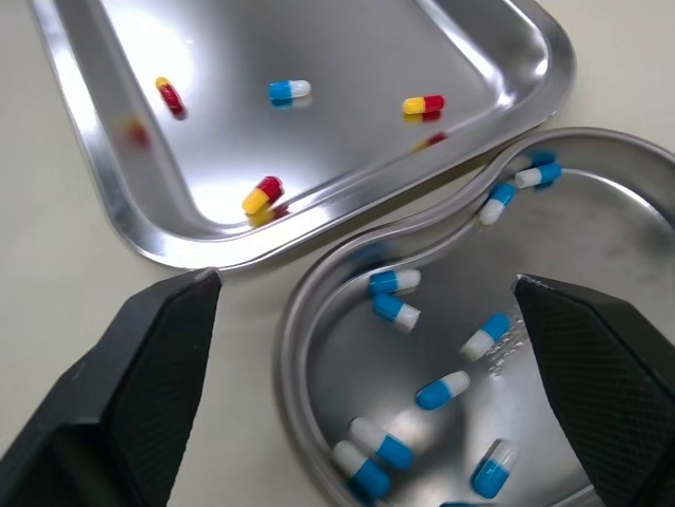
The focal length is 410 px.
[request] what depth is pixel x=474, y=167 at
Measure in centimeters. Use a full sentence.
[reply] From the viewpoint of this photo, pixel x=474, y=167 is 16.8 centimeters away.
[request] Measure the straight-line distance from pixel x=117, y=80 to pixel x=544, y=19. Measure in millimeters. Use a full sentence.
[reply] Pixel x=117, y=80 and pixel x=544, y=19 sit about 208 millimeters from each other.
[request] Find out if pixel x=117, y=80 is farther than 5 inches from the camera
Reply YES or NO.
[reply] YES
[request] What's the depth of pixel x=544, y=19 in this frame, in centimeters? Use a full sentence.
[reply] Along the camera's viewing axis, pixel x=544, y=19 is 18.8 centimeters out.
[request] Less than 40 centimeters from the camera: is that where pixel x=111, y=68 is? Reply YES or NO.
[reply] YES
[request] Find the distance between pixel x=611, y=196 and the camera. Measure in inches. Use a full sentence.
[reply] The range from the camera to pixel x=611, y=196 is 6.9 inches.
